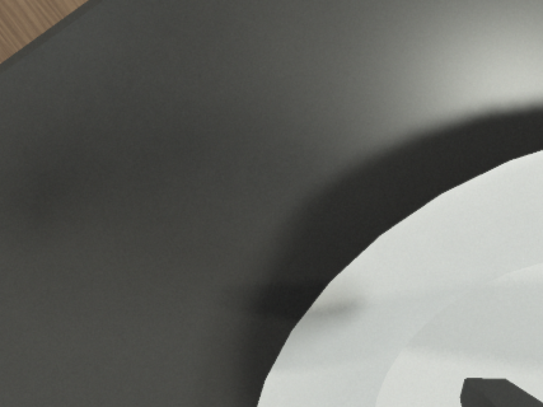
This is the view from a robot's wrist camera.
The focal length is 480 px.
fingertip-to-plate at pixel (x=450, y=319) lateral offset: 68 millimetres right
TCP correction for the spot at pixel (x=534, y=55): 78 millimetres right, then 59 millimetres up
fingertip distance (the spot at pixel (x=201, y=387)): 49 millimetres
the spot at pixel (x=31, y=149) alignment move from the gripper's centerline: 40 millimetres left, then 38 millimetres up
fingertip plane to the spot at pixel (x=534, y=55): 38 millimetres
